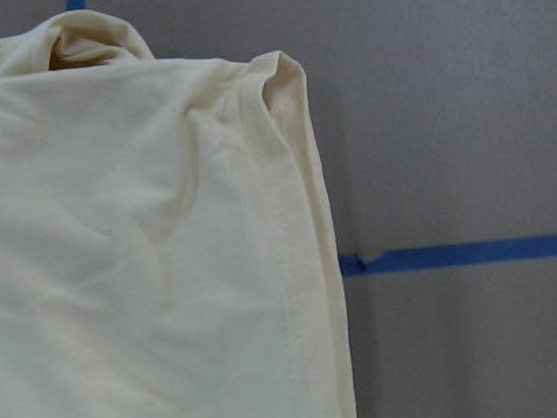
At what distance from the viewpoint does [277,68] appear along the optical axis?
286 millimetres

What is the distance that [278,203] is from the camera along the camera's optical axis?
0.276m

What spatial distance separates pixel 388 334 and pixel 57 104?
0.601 feet

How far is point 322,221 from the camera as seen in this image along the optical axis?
0.928ft

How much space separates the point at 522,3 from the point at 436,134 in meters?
0.074

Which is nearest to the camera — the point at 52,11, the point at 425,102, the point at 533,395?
the point at 533,395

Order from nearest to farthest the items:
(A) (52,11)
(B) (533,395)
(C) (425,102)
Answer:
(B) (533,395), (C) (425,102), (A) (52,11)

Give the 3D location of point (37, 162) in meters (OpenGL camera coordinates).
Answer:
(-0.112, 0.021, -0.298)

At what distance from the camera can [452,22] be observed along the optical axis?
0.296m

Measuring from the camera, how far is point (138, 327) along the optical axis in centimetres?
27.8

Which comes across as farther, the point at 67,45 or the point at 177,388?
the point at 67,45

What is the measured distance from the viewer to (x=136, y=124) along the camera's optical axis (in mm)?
290

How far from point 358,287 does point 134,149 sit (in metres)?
0.120

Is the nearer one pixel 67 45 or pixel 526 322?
pixel 526 322

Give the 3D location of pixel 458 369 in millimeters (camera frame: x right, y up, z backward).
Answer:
(77, -69, -265)

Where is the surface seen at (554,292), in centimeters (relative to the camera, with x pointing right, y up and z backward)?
(11.9, -3.6, -26.7)

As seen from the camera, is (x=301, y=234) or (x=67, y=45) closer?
(x=301, y=234)

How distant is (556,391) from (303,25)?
0.657ft

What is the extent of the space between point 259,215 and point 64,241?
9.0 centimetres

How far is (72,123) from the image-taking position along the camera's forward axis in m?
0.295

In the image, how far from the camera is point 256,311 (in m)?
0.270

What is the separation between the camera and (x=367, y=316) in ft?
0.898

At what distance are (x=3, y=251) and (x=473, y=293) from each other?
213 mm
